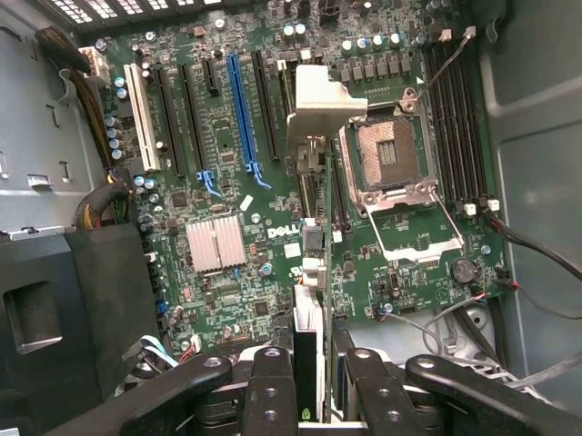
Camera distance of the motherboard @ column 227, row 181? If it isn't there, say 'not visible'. Roughly 30.4 centimetres.
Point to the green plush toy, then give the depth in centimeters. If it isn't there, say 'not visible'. not visible
